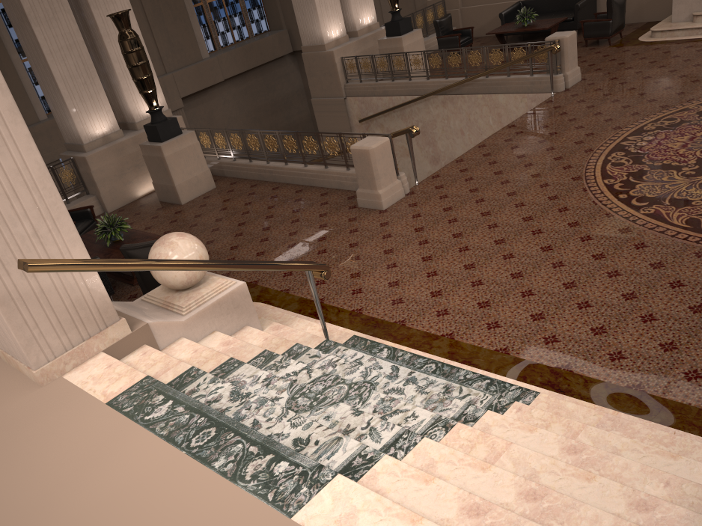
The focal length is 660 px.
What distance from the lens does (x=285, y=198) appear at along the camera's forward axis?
9.82 metres

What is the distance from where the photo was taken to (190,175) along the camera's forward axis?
10.7 metres

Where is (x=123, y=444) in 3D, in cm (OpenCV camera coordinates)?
(-131, 104, 369)

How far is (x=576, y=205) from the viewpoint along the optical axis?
24.4 feet

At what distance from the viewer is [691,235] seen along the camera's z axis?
20.7 feet

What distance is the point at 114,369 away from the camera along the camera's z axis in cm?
448

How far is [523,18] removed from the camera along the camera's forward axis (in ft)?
47.9

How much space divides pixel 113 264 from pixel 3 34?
586 inches

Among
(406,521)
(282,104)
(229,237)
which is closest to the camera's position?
(406,521)

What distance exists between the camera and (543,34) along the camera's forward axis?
51.6 ft

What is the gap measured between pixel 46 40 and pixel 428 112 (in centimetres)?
683

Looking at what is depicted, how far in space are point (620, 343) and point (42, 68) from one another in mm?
9654

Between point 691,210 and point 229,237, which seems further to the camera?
point 229,237

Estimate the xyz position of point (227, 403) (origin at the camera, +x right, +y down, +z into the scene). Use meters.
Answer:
(-0.77, 0.88, 4.07)

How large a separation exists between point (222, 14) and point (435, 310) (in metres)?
17.6

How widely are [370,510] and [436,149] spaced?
451 inches

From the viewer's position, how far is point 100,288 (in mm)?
4732

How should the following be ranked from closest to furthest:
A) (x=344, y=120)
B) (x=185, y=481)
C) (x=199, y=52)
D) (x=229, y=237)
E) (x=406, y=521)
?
(x=406, y=521) < (x=185, y=481) < (x=229, y=237) < (x=344, y=120) < (x=199, y=52)

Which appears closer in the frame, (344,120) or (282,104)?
(344,120)

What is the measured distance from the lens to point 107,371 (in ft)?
14.7

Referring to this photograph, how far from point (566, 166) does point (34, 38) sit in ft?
26.3

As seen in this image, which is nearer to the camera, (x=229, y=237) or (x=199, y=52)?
(x=229, y=237)

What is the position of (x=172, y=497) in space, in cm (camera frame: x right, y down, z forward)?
(-90, 118, 320)
